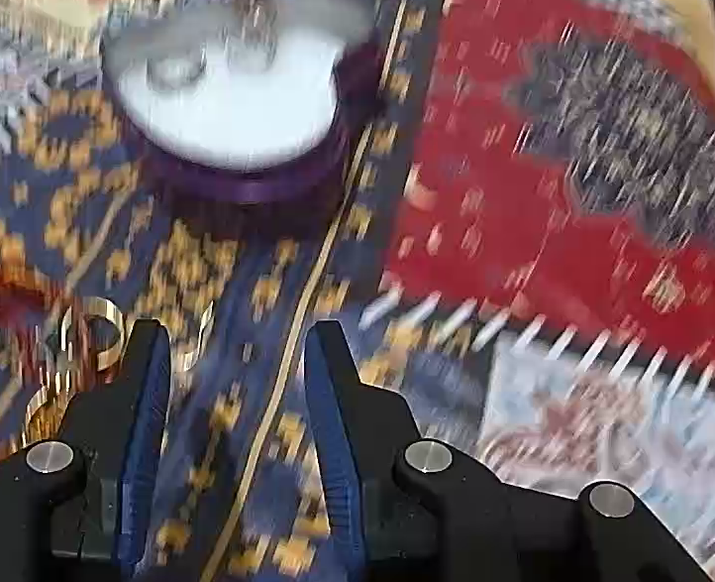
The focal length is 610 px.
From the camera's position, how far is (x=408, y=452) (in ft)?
0.280

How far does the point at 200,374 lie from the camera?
0.159 meters

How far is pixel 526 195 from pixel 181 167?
0.360ft

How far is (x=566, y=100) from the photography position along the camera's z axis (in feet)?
0.725

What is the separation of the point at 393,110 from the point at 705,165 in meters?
0.129

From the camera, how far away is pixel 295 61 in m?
0.204

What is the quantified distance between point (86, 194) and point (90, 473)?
143 mm

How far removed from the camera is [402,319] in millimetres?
163

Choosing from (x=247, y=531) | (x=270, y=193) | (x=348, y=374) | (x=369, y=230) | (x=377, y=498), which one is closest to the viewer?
(x=377, y=498)

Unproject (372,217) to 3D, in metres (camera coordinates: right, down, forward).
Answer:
(0.005, -0.022, 0.188)

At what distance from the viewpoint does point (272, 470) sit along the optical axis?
0.480 ft

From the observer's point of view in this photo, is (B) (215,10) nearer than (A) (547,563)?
No

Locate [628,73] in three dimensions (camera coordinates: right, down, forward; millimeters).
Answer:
(121, -86, 234)

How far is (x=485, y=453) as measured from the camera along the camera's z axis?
145 mm

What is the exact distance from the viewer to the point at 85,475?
0.246ft

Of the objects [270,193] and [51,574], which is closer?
[51,574]

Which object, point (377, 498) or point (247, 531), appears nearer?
point (377, 498)

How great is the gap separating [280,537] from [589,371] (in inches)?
3.52

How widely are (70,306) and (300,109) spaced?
95 millimetres

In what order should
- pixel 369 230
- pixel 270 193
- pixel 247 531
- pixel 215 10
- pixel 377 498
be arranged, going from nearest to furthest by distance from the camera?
pixel 377 498, pixel 247 531, pixel 270 193, pixel 369 230, pixel 215 10

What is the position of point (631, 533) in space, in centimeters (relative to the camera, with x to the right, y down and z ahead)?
(3.8, 3.3, 7.2)

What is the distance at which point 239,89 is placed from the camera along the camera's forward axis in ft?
0.641

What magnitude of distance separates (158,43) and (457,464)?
0.184m
